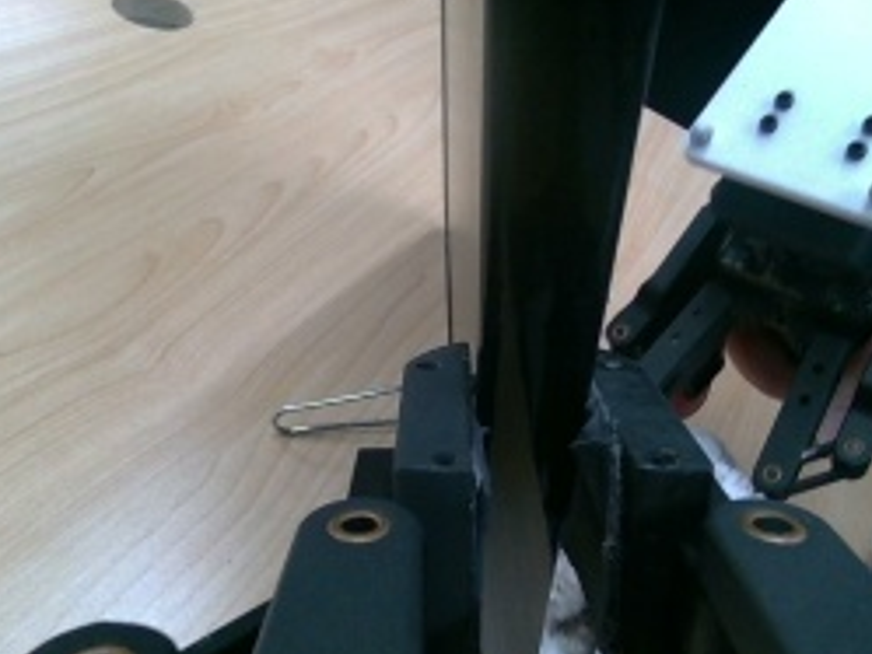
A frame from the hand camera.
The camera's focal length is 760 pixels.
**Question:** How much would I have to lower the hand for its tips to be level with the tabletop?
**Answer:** About 0.159 meters.

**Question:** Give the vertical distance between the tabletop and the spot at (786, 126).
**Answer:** About 0.178 meters.

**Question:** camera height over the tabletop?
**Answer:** About 0.241 meters.

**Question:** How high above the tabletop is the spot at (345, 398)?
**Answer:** About 0.000 meters.

